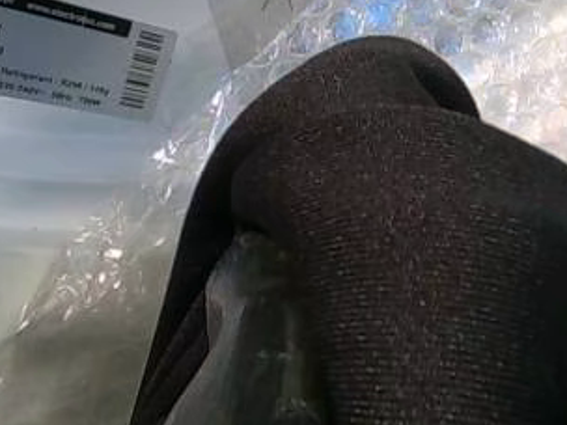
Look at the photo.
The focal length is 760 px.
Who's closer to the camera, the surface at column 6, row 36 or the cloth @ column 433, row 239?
The cloth @ column 433, row 239 is in front.
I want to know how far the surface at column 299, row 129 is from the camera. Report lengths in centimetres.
7.7cm from the camera.
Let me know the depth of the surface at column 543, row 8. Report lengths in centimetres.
Its depth is about 18.4cm.
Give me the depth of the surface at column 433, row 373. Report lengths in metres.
That's 0.060m.
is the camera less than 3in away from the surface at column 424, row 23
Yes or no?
no
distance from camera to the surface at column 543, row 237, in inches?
Its depth is about 2.6in.
